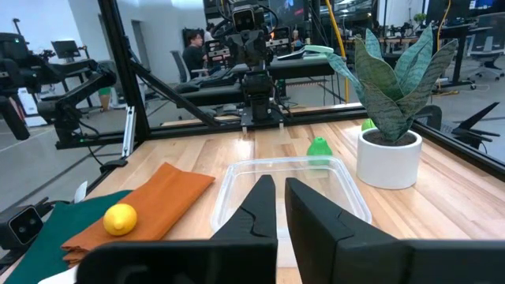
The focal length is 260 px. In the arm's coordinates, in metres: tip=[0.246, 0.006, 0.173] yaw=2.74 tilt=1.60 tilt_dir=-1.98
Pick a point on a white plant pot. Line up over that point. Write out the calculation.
White plant pot: at (388, 162)
Spot straight below the gripper: below the picture
Offset right in the picture ≈ 0.190 m
Offset up in the picture ≈ 0.266 m
Picture right, in the arm's axes = (cos(yaw), sin(yaw)) = (cos(2.74), sin(2.74)) = (-0.920, 0.391)
Picture up, in the arm's axes = (-sin(yaw), cos(yaw)) = (-0.391, -0.920)
Move = offset right * picture right + offset up * picture up = 0.190 * (-0.920, 0.391) + 0.266 * (-0.391, -0.920) = (-0.279, -0.170) m
Target = tip + move = (0.246, 0.006) + (-0.279, -0.170) = (-0.033, -0.164) m
Length of the move = sqrt((-0.279)^2 + (-0.170)^2) = 0.327 m
Already lined up (within 0.02 m)? 0.327 >= 0.02, so no
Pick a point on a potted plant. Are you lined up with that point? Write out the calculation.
Potted plant: at (393, 91)
Spot straight below the gripper: below the picture
Offset right in the picture ≈ 0.189 m
Offset up in the picture ≈ 0.266 m
Picture right, in the arm's axes = (cos(yaw), sin(yaw)) = (cos(2.74), sin(2.74)) = (-0.920, 0.391)
Picture up, in the arm's axes = (-sin(yaw), cos(yaw)) = (-0.391, -0.920)
Move = offset right * picture right + offset up * picture up = 0.189 * (-0.920, 0.391) + 0.266 * (-0.391, -0.920) = (-0.278, -0.171) m
Target = tip + move = (0.246, 0.006) + (-0.278, -0.171) = (-0.032, -0.165) m
Length of the move = sqrt((-0.278)^2 + (-0.171)^2) = 0.326 m
Lined up (within 0.02 m)? 0.326 >= 0.02, so no
